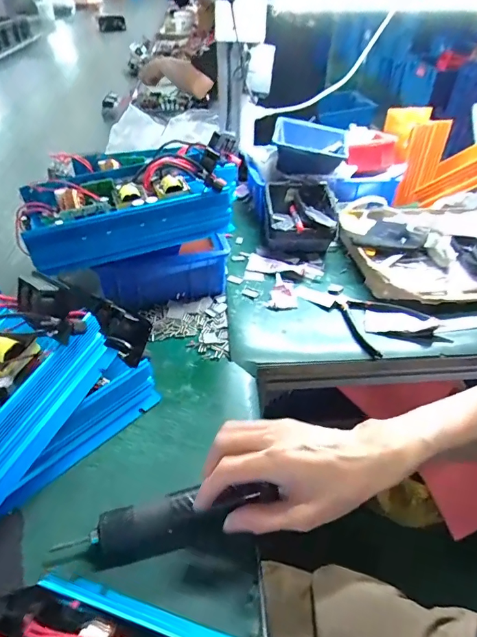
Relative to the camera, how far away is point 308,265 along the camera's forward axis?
0.698 m

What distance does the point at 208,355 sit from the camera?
561 mm

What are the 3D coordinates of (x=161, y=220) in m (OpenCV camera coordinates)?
(-0.100, -0.128, 0.542)

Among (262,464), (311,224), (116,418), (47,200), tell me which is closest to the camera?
(262,464)

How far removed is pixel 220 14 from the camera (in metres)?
0.658

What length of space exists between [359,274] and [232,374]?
31.3 cm

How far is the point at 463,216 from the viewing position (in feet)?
2.551

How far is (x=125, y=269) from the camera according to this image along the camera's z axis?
58.7 cm

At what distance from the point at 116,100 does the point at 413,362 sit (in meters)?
1.201

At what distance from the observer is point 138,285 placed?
0.609m

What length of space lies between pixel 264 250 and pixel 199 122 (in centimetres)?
53.4

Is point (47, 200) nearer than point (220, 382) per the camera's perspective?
No

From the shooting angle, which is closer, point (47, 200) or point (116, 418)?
point (116, 418)

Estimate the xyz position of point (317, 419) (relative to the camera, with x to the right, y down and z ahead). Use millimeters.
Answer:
(149, 189, 779)

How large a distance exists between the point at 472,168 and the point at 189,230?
1.868 ft

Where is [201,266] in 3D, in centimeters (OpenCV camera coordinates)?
(-5.5, -7.7, 61.3)

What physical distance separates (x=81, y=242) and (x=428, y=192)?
0.678 meters

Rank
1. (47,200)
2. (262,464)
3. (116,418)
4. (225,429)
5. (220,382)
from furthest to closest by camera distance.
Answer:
(47,200) → (220,382) → (116,418) → (225,429) → (262,464)

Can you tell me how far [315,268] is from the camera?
69.6 centimetres

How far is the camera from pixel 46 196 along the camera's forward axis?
1.923ft

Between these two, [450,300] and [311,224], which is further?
[311,224]

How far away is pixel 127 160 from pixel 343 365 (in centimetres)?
51.5

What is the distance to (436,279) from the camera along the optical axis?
0.642 m
